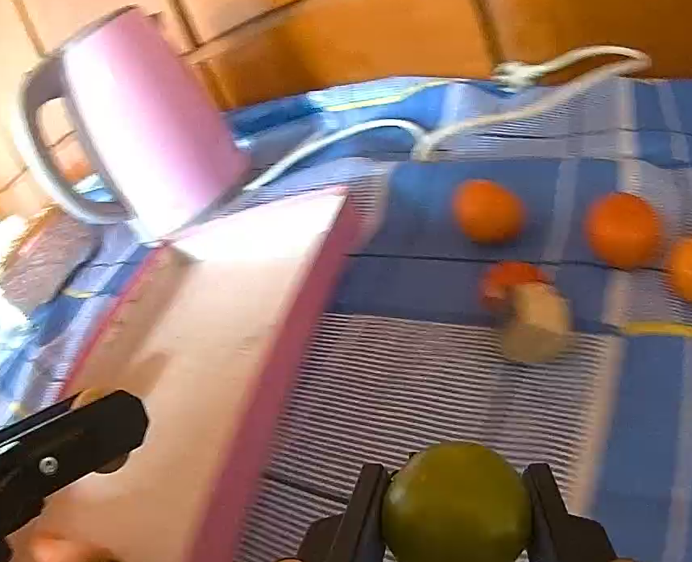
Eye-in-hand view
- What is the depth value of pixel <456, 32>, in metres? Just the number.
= 0.453
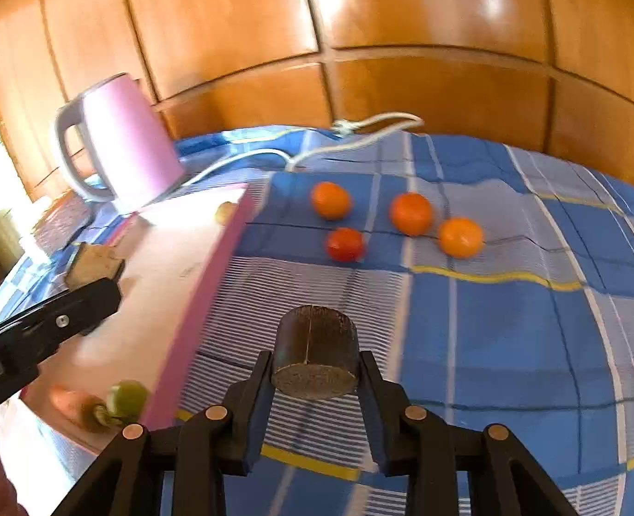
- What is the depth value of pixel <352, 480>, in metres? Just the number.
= 0.110
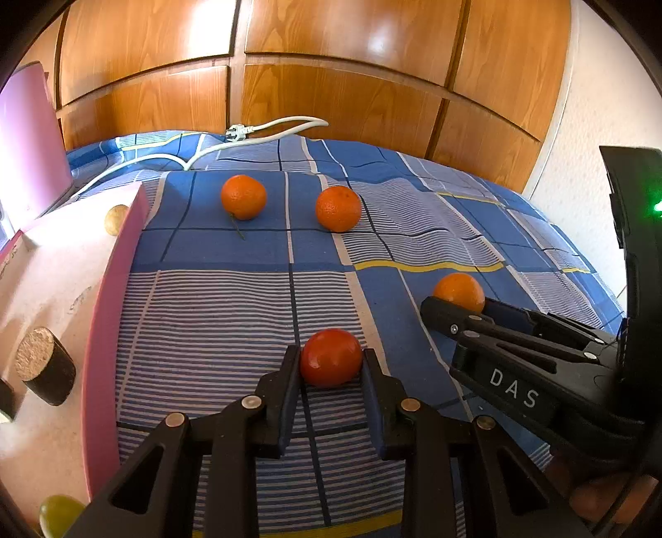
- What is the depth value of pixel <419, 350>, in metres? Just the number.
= 0.136
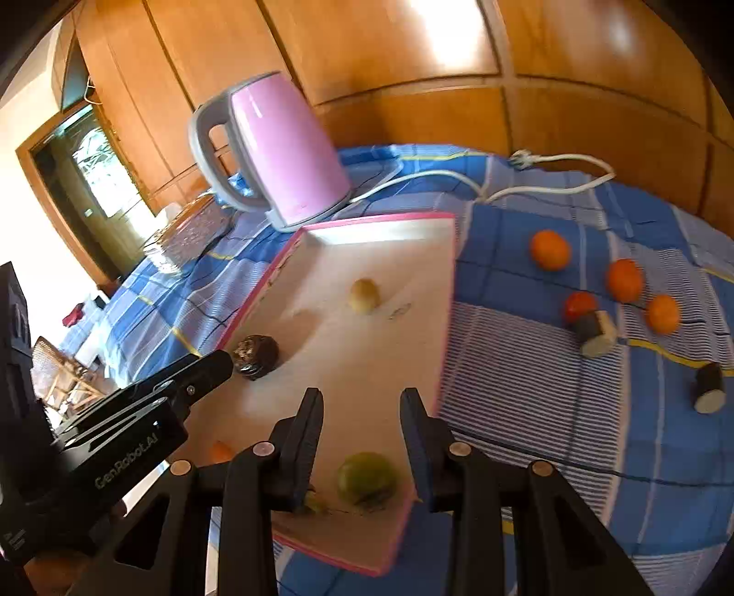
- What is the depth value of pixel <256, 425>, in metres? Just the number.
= 0.199
